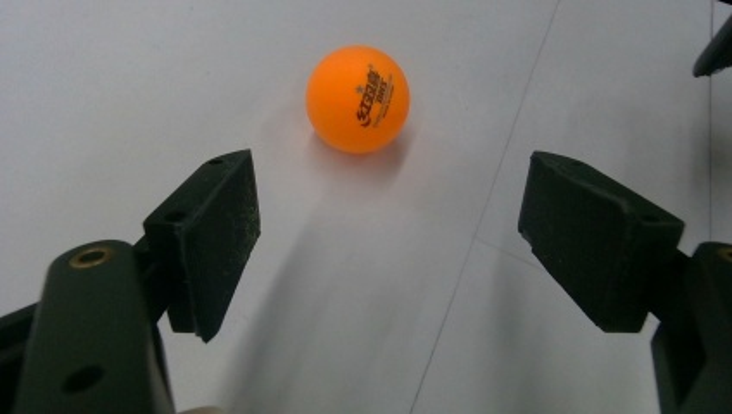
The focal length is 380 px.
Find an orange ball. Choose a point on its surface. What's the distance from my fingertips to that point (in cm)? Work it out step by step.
Where the fingertips would meet: pixel (382, 190), depth ≈ 10.8 cm
Orange ball: pixel (356, 97), depth ≈ 12.6 cm
Ahead = object depth - fingertip depth = 12.6 - 10.8 = 1.8 cm
Right of the fingertips ≈ -0.8 cm
Down from the fingertips ≈ -3.2 cm
Straight-line distance = √(ahead² + right² + down²) = √(1.8² + (-0.8)² + (-3.2)²) = 3.8 cm
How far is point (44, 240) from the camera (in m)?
0.124
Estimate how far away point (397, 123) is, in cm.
13.8
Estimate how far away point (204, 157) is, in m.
0.148
